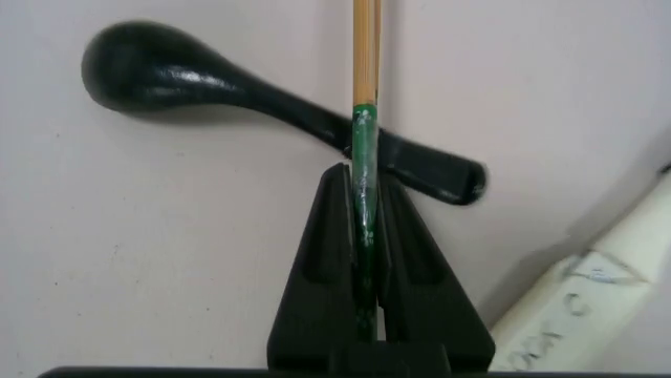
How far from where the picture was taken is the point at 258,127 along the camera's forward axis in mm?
156

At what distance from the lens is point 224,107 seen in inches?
6.22

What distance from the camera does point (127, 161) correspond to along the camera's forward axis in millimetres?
149

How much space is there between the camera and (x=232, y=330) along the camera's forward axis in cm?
13.2

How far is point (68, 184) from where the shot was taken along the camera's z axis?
5.71 inches

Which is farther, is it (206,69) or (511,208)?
(511,208)

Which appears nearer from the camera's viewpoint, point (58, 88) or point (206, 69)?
point (206, 69)

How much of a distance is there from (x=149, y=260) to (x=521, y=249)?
0.157 meters

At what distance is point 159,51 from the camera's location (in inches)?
4.87

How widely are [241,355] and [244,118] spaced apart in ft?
0.328

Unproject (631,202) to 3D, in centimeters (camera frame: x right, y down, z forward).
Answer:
(13.5, 0.6, 15.3)

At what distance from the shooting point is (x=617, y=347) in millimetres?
138

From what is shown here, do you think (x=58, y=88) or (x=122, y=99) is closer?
(x=122, y=99)

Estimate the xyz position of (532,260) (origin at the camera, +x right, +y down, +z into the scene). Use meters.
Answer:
(0.086, 0.032, 0.147)

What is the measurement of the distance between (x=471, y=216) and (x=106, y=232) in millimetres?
155

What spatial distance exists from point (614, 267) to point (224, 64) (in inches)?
6.85

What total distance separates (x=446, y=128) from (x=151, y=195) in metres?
0.134

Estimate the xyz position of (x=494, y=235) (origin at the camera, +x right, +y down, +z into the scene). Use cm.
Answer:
(7.0, 2.1, 14.9)

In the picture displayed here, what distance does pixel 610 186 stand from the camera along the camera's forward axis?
15.3 centimetres

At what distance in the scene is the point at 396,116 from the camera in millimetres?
158

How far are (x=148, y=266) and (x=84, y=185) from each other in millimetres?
47
